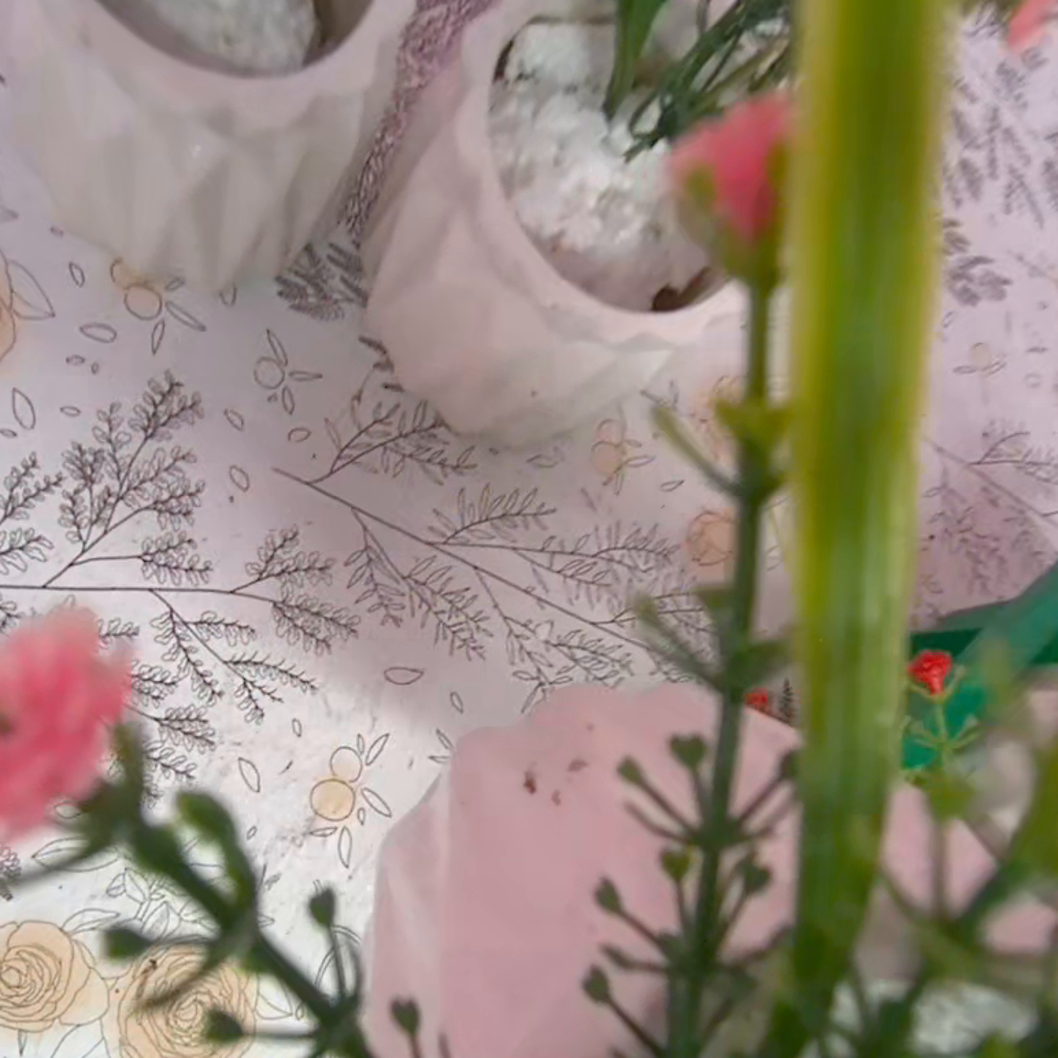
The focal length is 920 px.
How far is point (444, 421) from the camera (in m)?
0.270
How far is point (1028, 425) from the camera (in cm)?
33.8
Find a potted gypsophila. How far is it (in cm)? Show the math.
Location: (213, 2)
Edges: (10, 47), (396, 47)
Size in the image = 396 − 10 = 386 px
Physical size ≈ 7.9 cm
Depth = focal length × physical size ÷ size in the image = 920 × 7.9 ÷ 386 = 18.8 cm
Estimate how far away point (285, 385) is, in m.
0.257
